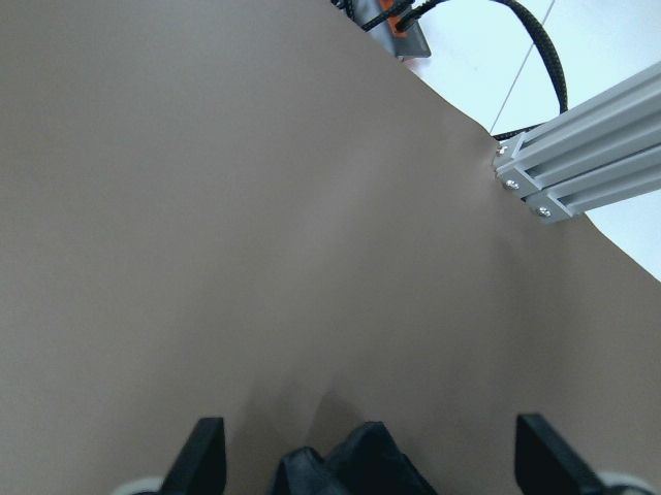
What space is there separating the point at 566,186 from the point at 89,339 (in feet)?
0.975

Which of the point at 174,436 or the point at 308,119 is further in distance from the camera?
the point at 308,119

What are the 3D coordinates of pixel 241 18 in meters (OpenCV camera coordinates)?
(-0.058, -0.141, 0.293)

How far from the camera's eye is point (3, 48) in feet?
0.785

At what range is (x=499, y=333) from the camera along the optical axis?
0.323 meters

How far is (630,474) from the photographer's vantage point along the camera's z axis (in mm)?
346

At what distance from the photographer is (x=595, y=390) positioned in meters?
0.347

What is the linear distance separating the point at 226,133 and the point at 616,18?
0.579 m

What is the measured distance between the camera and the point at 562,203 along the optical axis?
334mm

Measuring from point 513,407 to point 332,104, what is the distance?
0.233 metres

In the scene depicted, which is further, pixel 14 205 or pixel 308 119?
pixel 308 119

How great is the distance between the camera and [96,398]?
0.742ft

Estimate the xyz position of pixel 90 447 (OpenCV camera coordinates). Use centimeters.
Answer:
(-11.4, 9.4, 22.2)

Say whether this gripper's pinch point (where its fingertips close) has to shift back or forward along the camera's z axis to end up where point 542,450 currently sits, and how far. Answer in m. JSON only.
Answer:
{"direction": "back", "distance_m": 0.033}

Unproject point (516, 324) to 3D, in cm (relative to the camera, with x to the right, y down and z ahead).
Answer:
(12.6, 5.4, 33.0)

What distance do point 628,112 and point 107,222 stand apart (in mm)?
278

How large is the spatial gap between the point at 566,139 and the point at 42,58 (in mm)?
295

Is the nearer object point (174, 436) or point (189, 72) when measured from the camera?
point (174, 436)

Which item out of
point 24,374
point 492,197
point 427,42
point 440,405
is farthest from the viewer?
point 427,42

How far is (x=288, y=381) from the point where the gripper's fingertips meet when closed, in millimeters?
110

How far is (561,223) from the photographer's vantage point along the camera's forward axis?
361 mm

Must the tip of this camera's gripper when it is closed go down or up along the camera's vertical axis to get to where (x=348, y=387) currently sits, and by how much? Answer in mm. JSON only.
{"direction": "down", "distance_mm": 23}

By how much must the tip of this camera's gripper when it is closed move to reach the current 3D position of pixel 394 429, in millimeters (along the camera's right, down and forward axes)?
(23, 50, 122)

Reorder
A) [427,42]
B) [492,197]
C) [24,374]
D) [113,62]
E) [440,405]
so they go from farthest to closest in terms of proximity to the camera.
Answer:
[427,42], [492,197], [440,405], [113,62], [24,374]

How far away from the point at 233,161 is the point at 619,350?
1.036 feet

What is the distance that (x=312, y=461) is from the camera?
0.246 m

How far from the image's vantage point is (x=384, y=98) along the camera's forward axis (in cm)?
32.2
